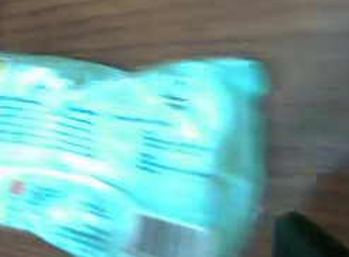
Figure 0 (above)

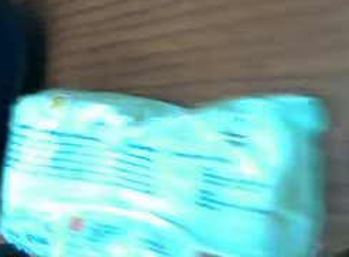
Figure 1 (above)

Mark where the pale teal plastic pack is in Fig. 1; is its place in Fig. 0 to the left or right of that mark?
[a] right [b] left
[b]
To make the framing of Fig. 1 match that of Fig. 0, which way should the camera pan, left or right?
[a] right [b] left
[a]
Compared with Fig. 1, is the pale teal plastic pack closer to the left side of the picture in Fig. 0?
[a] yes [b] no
[a]
